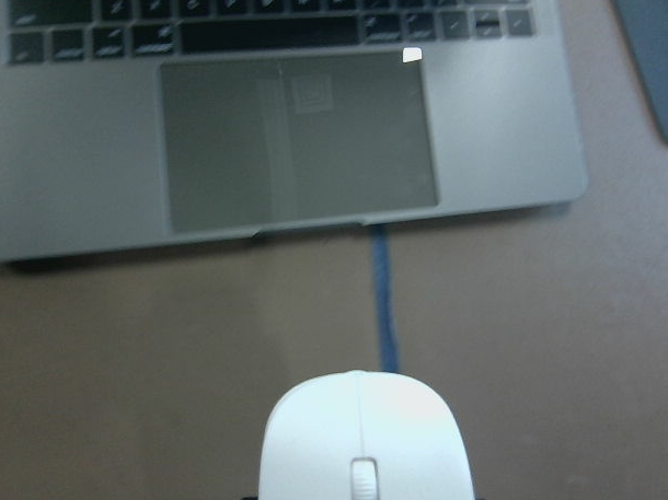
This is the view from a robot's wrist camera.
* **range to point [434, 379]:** 26.0 cm
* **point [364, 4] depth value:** 27.7 cm
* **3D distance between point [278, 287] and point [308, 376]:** 4.7 cm
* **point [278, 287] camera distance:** 25.4 cm
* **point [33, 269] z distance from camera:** 23.9 cm
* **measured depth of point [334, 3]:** 27.5 cm
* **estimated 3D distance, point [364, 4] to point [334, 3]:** 1.6 cm
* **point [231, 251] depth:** 25.3 cm
